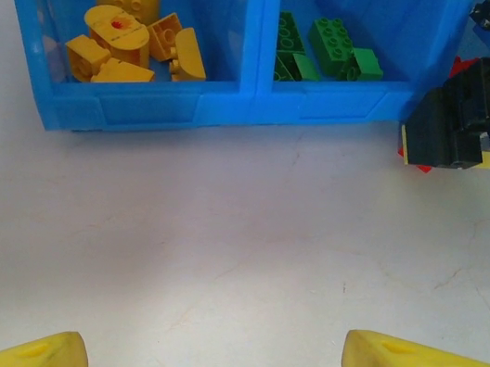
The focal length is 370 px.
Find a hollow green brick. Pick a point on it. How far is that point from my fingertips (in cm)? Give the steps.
Where the fingertips would meet: pixel (214, 350), depth ≈ 9.4 cm
Hollow green brick: pixel (330, 41), depth ≈ 35.8 cm
Forward = object depth - fingertip depth = 35.8 - 9.4 = 26.4 cm
Right of the fingertips ≈ 11.9 cm
Down from the fingertips ≈ -20.6 cm
Total distance = sqrt(forward^2 + right^2 + down^2) = sqrt(26.4^2 + 11.9^2 + (-20.6)^2) = 35.5 cm
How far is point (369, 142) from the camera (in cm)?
33.8
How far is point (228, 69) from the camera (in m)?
0.281
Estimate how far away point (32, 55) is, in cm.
22.3
